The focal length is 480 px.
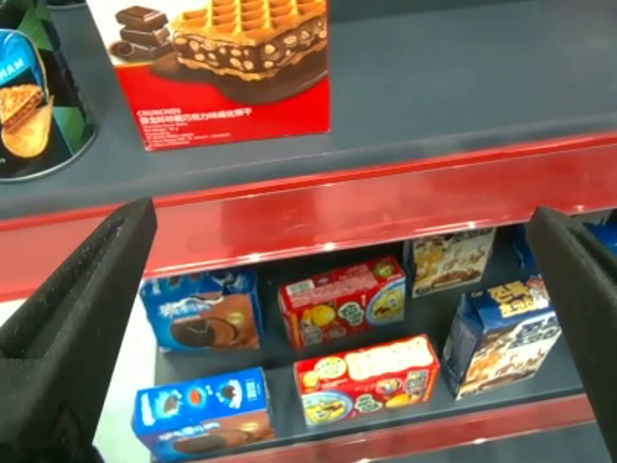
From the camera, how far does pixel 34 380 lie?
0.072m

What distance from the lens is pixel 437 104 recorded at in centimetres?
25.9

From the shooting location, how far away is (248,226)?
0.234 metres

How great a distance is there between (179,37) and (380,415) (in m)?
0.463

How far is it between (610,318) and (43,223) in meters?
0.224

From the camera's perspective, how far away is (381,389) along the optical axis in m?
0.508

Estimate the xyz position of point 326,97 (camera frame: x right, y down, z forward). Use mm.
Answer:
(8, -64, 231)

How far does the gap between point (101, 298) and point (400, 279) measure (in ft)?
1.657

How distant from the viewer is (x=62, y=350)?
0.255ft

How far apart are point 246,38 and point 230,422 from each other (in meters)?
0.392

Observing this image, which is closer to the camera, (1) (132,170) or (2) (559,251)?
(2) (559,251)

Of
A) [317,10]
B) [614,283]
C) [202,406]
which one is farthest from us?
[202,406]

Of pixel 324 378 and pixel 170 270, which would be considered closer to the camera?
pixel 170 270

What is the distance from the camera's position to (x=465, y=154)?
0.237 meters

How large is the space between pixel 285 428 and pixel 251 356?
0.105m

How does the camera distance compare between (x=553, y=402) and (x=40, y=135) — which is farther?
(x=553, y=402)

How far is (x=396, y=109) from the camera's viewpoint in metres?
0.257

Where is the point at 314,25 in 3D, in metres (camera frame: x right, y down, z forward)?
(0.002, -0.086, 0.203)

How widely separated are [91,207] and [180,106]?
6.4 centimetres

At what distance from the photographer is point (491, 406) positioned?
54.4cm

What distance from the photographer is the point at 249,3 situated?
0.631ft

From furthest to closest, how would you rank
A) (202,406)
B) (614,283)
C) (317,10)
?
1. (202,406)
2. (317,10)
3. (614,283)

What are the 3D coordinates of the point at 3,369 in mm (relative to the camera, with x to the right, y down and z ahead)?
(-48, 22, 73)
